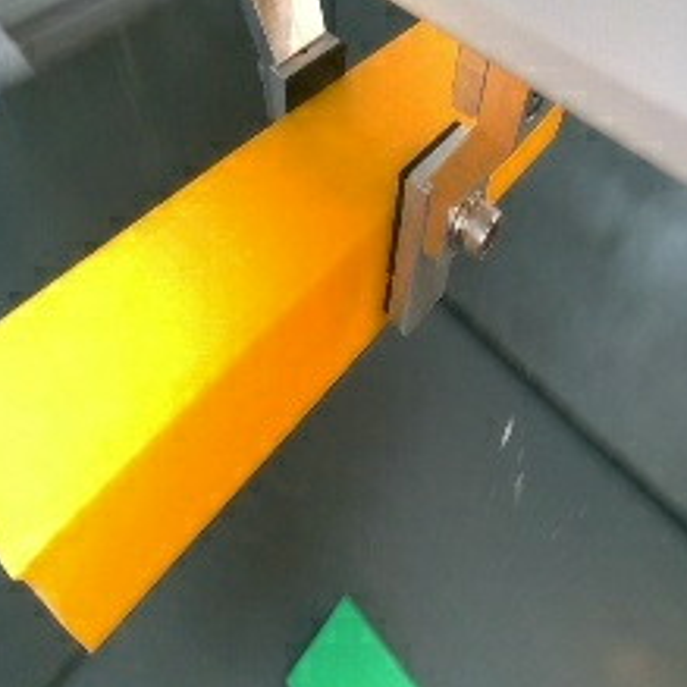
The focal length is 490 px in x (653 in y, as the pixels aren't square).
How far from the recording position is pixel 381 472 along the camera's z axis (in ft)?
1.107

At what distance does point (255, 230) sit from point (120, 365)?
0.128 feet

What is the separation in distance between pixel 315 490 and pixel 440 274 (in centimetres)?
21.4

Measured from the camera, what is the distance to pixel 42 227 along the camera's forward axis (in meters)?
0.245

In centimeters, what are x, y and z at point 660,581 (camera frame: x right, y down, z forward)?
(20.4, 11.5, 32.0)

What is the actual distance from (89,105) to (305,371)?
20.7 cm

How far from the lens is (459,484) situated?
13.32 inches

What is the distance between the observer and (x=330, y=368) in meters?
0.136

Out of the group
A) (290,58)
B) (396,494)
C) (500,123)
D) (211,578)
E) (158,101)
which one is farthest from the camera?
(396,494)

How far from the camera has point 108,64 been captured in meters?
0.259

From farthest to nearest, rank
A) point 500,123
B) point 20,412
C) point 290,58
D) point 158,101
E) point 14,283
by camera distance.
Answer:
point 158,101, point 14,283, point 290,58, point 500,123, point 20,412

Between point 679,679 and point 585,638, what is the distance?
0.178 ft

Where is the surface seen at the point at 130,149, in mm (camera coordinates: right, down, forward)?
(-119, -81, 269)

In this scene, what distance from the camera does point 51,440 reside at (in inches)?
3.42

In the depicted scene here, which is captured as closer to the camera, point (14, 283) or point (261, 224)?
point (261, 224)

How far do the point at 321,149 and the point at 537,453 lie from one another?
28.1 cm

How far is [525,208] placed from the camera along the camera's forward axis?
37.1 centimetres

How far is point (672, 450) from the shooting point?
33.6 cm

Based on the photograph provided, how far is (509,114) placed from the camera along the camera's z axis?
4.20 inches

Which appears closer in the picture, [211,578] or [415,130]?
[415,130]

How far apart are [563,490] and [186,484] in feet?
1.005

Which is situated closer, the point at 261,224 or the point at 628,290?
the point at 261,224

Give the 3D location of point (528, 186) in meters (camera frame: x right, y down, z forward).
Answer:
(0.137, -0.087, 0.369)
